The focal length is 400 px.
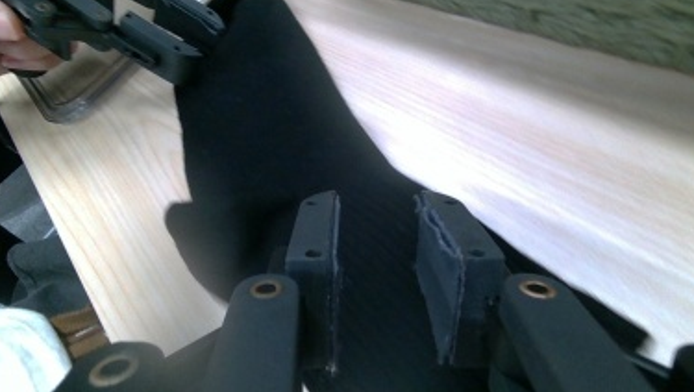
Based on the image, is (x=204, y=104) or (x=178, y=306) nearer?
(x=178, y=306)

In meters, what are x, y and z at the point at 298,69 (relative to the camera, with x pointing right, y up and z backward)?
(-0.023, 0.061, -0.194)

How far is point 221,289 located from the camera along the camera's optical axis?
0.149 metres

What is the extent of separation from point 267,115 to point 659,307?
0.157m

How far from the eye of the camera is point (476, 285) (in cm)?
7.2

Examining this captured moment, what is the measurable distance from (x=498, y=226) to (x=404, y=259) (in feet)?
0.120

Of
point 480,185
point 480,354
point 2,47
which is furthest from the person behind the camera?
point 2,47

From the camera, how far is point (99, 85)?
25.2 cm

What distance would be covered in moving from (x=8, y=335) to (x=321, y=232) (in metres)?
0.266

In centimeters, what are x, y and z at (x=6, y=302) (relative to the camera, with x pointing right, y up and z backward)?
(-37.7, -11.8, -43.6)

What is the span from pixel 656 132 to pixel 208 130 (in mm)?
178

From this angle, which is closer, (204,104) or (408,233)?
(408,233)

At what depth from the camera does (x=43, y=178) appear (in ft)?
0.768

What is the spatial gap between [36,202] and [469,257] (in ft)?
5.481

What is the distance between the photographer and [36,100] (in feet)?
0.902

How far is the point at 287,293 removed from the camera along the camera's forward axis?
0.209 ft

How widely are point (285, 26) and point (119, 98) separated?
119 mm

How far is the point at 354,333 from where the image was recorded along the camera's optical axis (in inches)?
4.09

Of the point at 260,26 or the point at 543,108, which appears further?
the point at 260,26

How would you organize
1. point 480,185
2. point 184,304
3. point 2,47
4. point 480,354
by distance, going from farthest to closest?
1. point 2,47
2. point 184,304
3. point 480,185
4. point 480,354

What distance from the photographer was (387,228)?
123 millimetres

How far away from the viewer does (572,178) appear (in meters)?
0.126

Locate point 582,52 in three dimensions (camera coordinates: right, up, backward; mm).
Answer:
(85, 52, -146)
